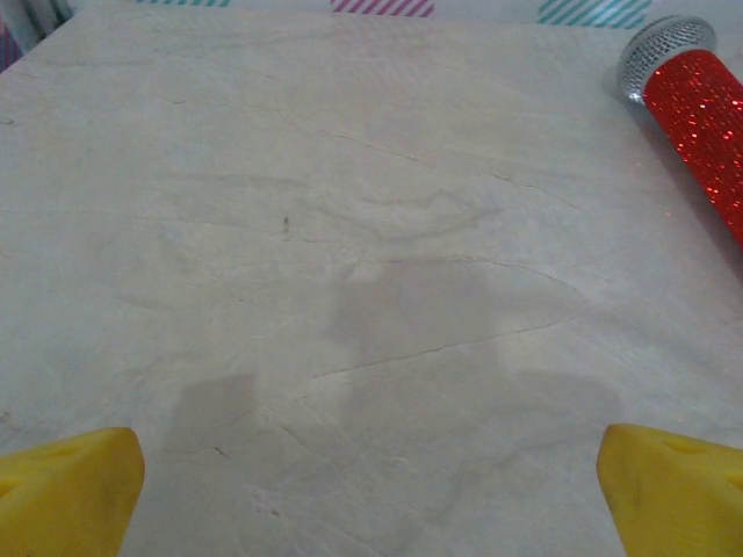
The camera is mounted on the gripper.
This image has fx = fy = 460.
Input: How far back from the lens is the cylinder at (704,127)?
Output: 223 millimeters
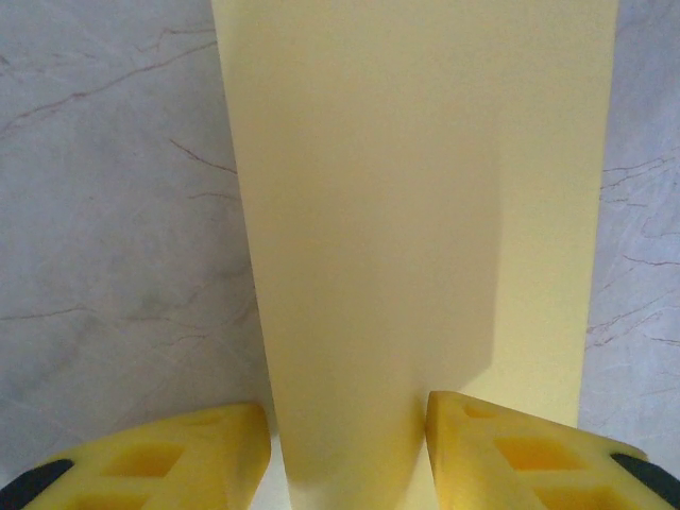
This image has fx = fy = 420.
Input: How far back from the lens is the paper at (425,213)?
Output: 89 millimeters
